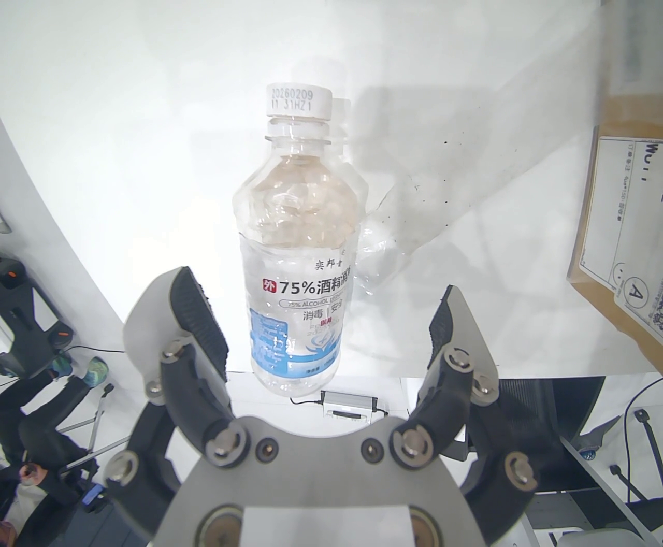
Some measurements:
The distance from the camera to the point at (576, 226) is 5.4 in.
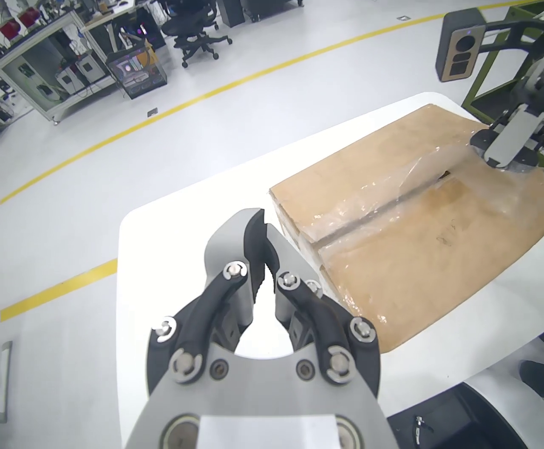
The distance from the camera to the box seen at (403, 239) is 8.9 in.
